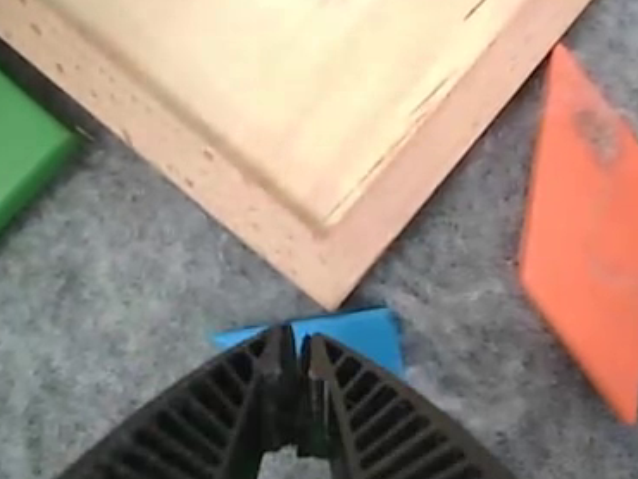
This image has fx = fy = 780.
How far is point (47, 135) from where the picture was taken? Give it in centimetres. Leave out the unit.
14.3
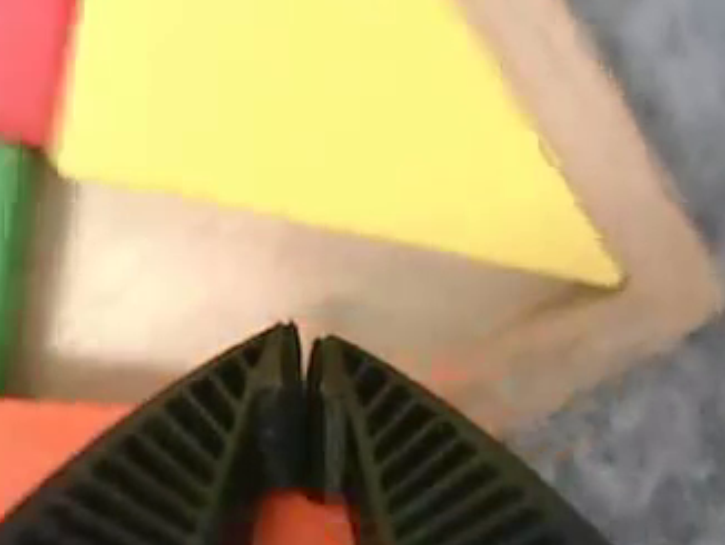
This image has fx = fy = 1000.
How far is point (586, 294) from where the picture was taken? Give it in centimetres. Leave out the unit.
12.8
